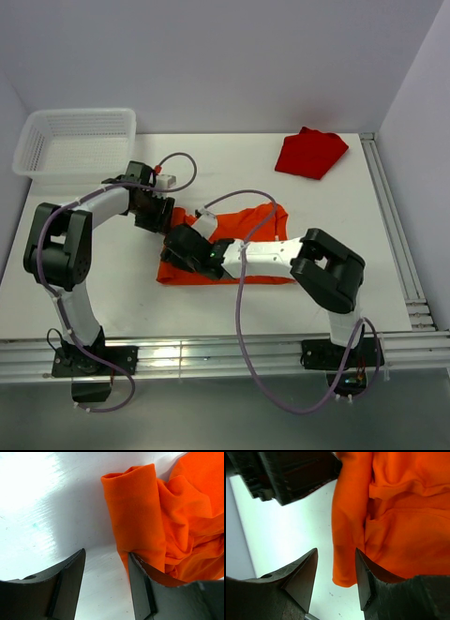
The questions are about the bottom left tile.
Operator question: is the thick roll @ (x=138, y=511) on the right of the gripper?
Yes
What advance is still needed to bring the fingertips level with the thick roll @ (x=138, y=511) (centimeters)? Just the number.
1.2
